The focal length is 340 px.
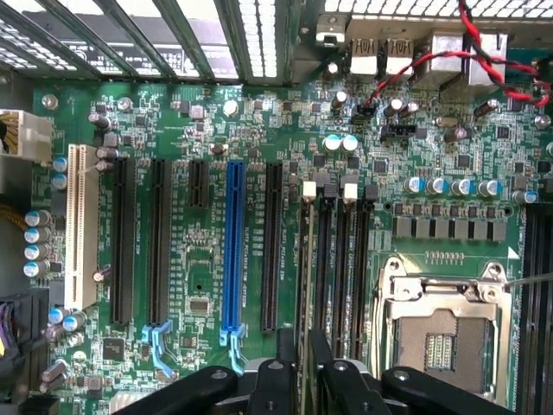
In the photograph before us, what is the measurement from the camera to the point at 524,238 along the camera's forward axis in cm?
18.7

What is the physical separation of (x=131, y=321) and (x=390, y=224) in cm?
15.5

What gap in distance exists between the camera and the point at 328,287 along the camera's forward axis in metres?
0.188

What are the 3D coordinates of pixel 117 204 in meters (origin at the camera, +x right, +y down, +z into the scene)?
(-0.085, -0.004, 0.183)

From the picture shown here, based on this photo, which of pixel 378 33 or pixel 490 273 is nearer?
pixel 378 33

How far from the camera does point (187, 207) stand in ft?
0.621

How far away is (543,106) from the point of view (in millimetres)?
187

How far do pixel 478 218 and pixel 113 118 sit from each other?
0.210 metres

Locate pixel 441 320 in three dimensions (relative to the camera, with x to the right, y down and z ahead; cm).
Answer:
(9.2, 6.0, 18.7)

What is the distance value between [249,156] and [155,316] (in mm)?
101

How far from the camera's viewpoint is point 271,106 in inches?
7.40

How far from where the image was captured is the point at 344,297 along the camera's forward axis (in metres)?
0.188

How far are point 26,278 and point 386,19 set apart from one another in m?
0.228

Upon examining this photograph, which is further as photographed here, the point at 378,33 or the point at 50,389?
the point at 50,389

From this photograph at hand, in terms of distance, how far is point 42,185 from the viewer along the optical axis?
0.617 ft

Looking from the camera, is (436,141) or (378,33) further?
(436,141)

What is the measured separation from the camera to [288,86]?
7.39 inches

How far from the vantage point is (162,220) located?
0.186 metres

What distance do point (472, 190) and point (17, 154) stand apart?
23.3 centimetres

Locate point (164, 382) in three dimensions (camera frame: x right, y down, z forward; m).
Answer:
(-0.063, 0.097, 0.191)

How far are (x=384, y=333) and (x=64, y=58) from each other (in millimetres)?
217
